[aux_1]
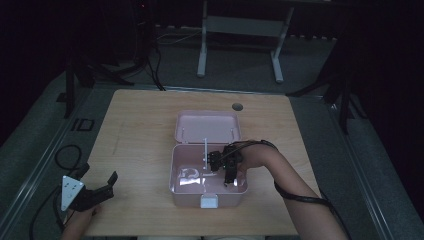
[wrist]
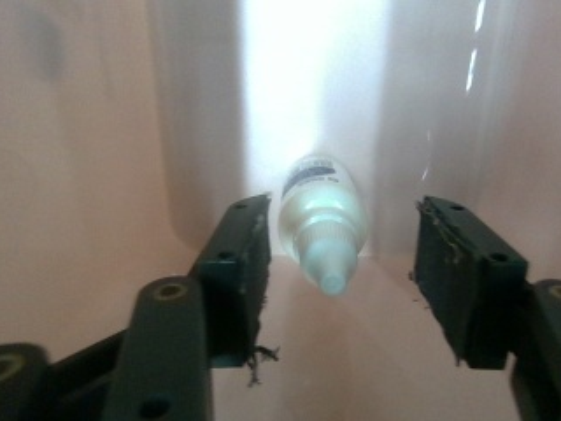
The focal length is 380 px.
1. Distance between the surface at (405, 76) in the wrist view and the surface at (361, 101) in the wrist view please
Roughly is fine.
20 mm
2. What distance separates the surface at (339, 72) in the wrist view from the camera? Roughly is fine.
154 mm
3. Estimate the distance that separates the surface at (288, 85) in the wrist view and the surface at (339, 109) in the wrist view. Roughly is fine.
24 mm
